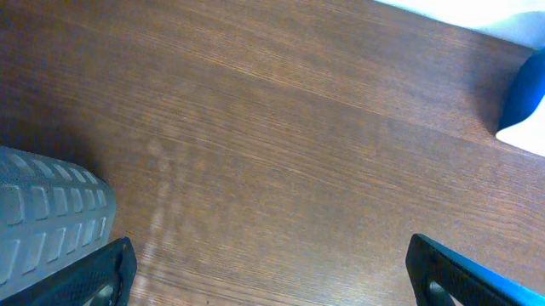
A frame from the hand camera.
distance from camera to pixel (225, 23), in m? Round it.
0.36 metres.
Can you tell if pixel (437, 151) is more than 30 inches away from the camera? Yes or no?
No.
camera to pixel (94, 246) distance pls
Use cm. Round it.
27 centimetres.
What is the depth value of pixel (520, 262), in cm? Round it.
34 centimetres.
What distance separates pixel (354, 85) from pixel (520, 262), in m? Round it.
0.30 metres.
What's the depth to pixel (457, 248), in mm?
337 millimetres.
